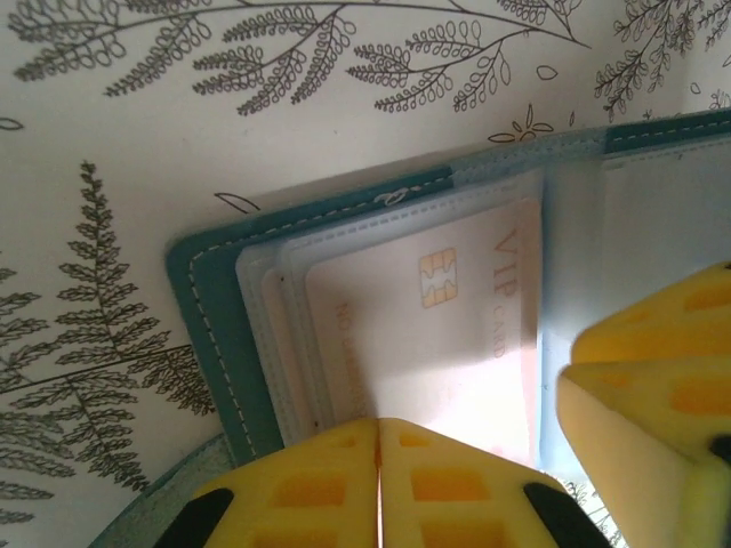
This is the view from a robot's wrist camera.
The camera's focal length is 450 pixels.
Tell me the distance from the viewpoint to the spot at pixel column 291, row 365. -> 82 mm.
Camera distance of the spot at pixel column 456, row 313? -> 95 mm.
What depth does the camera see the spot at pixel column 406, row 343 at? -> 91 mm.
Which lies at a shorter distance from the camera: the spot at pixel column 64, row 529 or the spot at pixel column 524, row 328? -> The spot at pixel column 64, row 529.
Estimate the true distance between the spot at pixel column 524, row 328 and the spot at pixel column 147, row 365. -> 82 mm.
